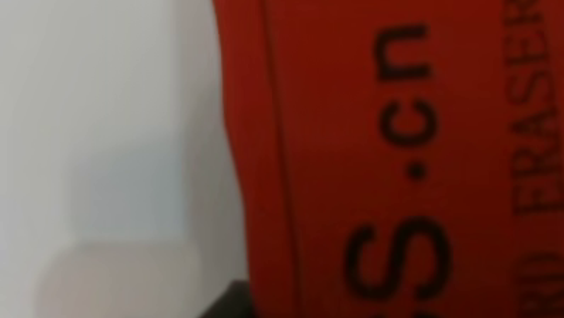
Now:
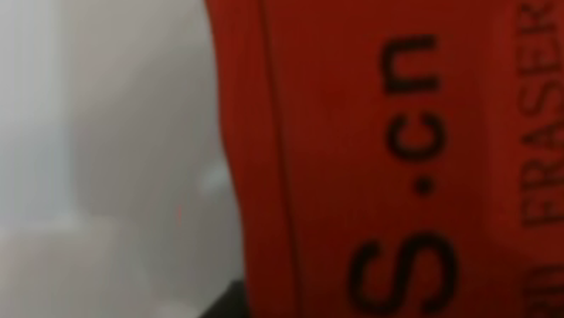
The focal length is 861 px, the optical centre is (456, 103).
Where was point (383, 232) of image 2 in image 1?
moved
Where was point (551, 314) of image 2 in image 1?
moved
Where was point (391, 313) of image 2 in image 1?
moved
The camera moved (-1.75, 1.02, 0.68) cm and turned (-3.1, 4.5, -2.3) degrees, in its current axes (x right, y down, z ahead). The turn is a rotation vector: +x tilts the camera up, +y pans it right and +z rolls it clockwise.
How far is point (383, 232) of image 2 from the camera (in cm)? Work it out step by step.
In image 1: it moved, so can't triangulate
Depth ≈ 9.0 cm
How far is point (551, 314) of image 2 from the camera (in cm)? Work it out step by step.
In image 1: it moved, so can't triangulate
Depth ≈ 9.4 cm
